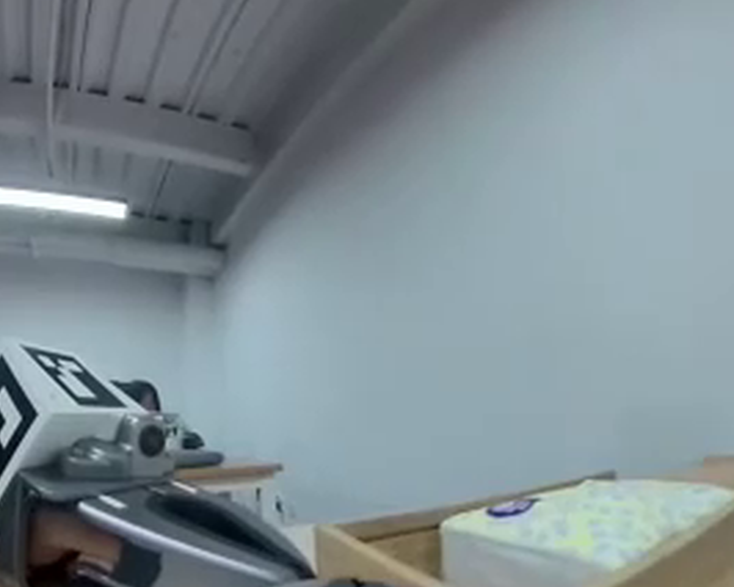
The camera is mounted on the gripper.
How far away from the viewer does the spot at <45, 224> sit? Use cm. 205
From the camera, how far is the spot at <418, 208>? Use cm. 129
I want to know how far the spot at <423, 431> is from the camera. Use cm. 114
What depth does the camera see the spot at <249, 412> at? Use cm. 202
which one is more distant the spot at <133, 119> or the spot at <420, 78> spot at <133, 119>
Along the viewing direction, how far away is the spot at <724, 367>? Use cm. 64
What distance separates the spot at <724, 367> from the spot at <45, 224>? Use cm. 291
